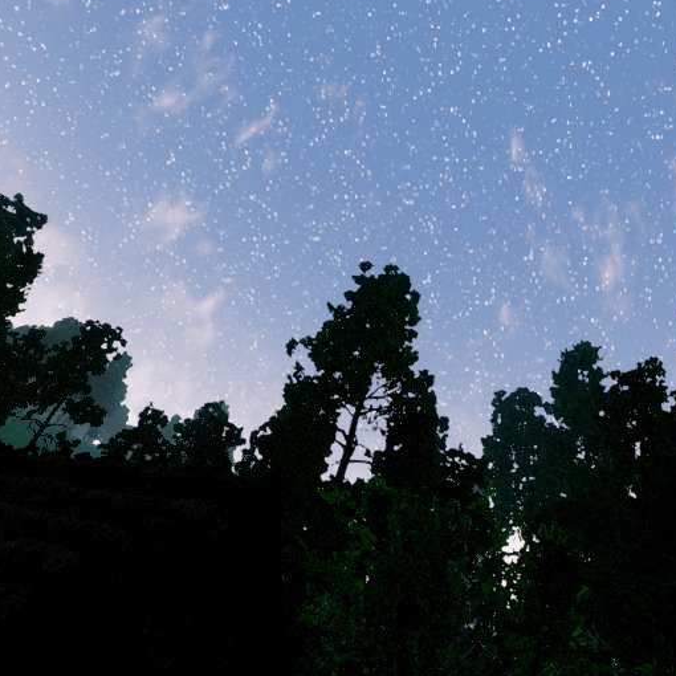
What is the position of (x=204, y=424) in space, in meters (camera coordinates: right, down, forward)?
(-20.76, 13.59, 65.22)

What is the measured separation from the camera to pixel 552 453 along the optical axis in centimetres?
6785

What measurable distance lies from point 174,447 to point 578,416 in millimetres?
65474

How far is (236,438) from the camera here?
53.5 metres

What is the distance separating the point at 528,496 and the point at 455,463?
32.9 metres

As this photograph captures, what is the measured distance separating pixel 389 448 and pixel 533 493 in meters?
35.5

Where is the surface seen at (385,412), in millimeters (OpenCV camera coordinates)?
(5991, 9621, 53741)

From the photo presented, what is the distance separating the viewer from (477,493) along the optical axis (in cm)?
4397

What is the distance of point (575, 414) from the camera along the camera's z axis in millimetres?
71977

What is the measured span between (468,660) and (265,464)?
118 feet

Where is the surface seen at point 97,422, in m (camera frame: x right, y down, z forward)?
(-32.57, 11.45, 56.56)

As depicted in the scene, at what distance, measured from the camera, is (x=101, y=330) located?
58574 millimetres

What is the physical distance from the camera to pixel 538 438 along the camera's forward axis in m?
76.8

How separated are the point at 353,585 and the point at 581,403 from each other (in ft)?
257

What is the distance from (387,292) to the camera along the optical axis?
58995mm

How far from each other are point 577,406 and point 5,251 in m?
92.3

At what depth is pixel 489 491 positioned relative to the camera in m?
9.94

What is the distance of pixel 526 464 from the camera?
242 feet
